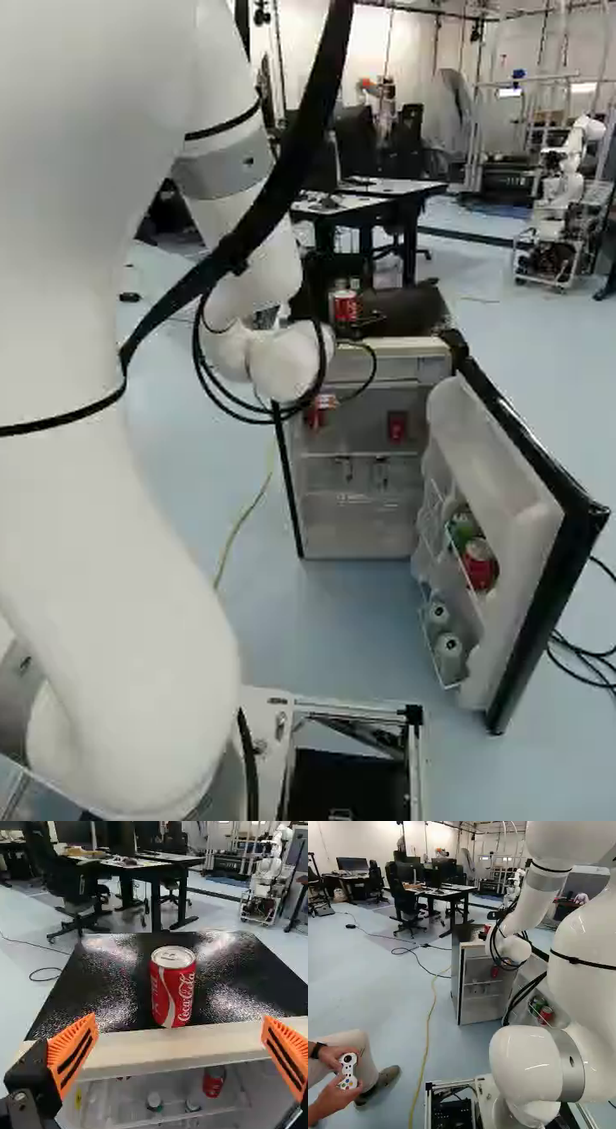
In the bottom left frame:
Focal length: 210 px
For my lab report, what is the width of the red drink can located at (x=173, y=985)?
about 5.6 cm
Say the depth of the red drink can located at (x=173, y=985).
about 25.3 cm
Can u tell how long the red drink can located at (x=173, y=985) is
about 11.2 cm
